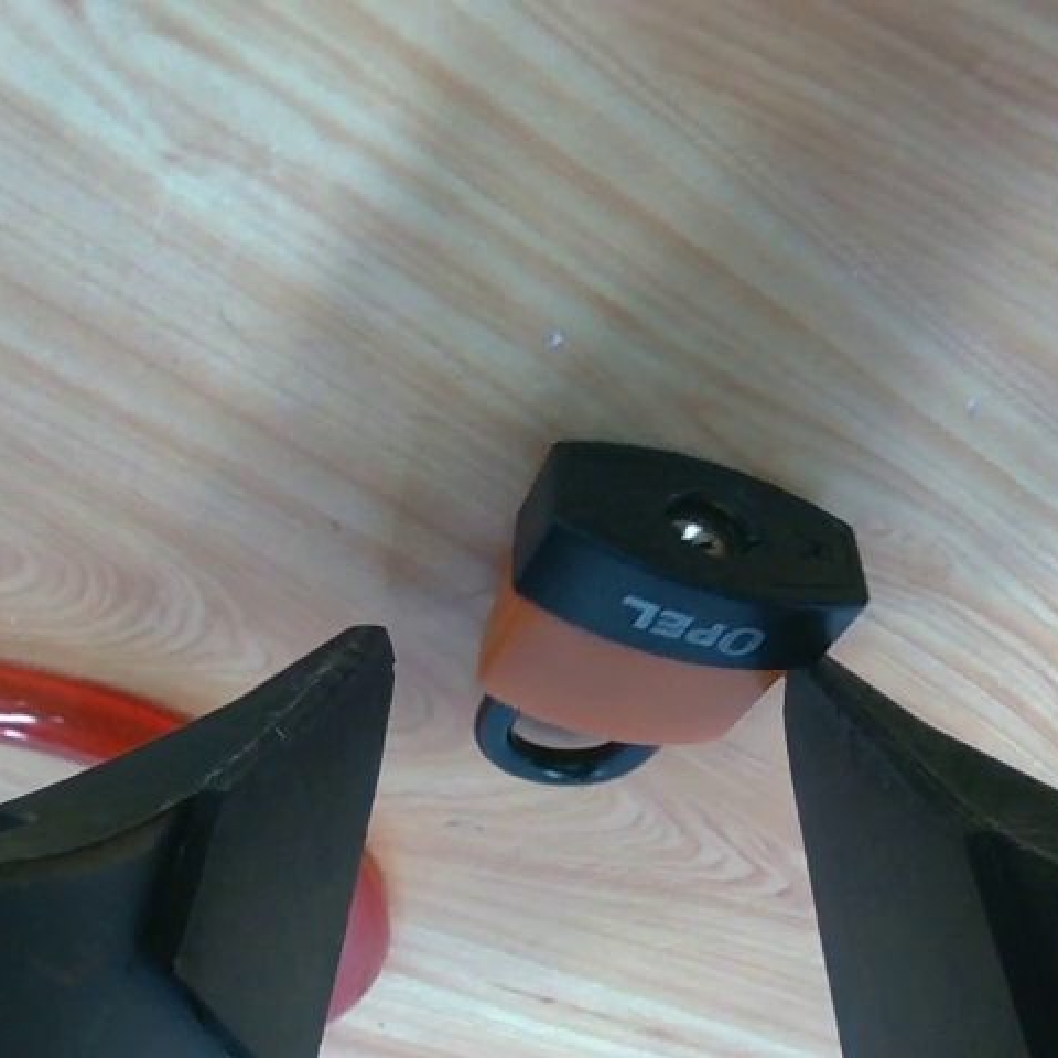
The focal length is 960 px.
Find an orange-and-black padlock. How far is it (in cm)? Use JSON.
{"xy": [682, 589], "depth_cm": 11.8}
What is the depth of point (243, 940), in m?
0.09
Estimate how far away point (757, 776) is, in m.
0.19
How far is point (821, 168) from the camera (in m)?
0.11
